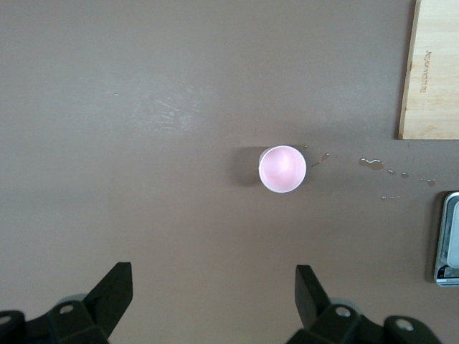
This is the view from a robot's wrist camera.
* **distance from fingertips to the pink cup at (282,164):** 0.375 meters
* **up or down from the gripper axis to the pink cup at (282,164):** up
